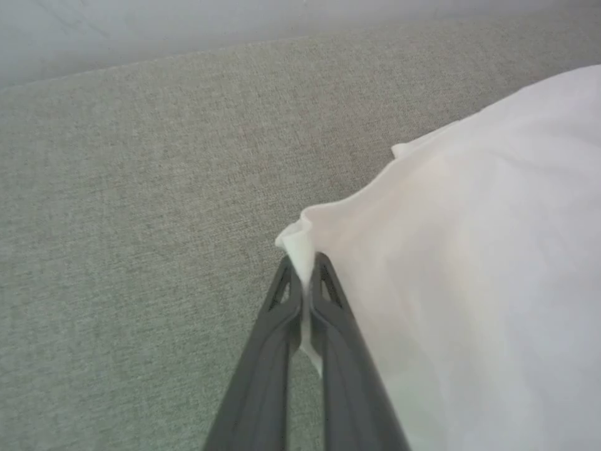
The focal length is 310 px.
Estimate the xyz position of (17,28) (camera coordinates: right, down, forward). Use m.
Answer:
(-0.215, -0.150, 0.225)

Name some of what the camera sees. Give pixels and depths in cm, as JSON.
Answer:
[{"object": "garment", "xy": [513, 250], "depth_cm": 14.5}]

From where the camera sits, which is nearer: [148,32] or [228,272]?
[228,272]

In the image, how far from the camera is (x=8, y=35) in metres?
0.228

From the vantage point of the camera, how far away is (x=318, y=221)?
0.460 ft

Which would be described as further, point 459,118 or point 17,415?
point 459,118

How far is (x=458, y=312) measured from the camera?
136mm

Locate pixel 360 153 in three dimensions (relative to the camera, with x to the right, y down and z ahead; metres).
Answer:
(0.032, -0.039, 0.165)

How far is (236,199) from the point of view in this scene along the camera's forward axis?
6.06 inches

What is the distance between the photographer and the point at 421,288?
5.49 inches

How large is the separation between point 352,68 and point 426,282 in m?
0.139

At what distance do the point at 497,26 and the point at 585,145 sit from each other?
0.117 meters

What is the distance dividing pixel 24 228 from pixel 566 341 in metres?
0.259

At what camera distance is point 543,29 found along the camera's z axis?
216mm

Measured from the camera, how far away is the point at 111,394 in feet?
0.411

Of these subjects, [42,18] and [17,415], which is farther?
[42,18]

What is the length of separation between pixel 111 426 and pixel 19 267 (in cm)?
8.3

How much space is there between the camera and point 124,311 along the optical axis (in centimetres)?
13.5
